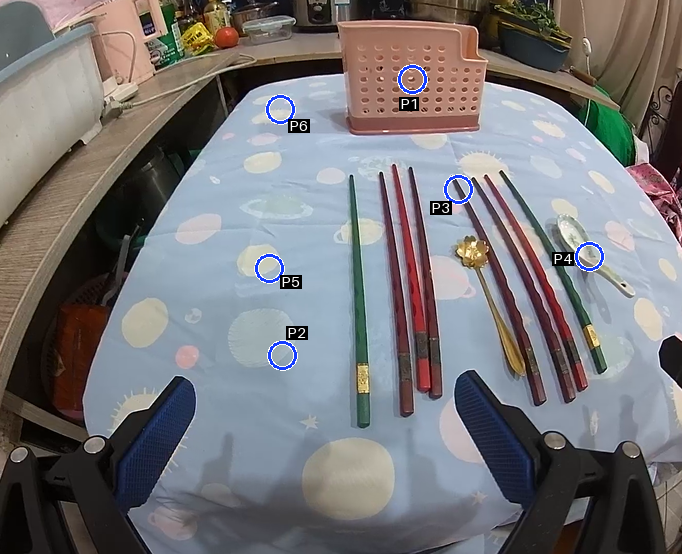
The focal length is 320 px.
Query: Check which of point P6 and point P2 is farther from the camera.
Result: Point P6
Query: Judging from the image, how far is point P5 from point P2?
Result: 7.7 centimetres
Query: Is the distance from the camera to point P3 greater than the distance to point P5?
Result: Yes
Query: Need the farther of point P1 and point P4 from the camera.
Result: Point P1
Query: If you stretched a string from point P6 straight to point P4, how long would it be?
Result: 46.8 centimetres
